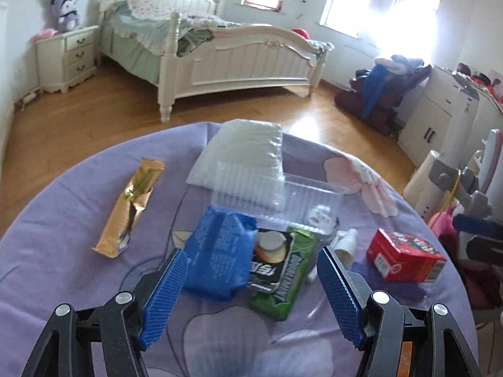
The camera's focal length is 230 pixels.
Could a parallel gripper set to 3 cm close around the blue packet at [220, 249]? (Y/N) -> N
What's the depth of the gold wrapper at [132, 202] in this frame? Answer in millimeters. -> 186
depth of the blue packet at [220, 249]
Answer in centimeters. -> 16.1
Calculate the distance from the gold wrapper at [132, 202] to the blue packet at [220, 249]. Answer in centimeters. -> 9.4
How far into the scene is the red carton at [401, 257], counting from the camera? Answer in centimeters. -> 17.1
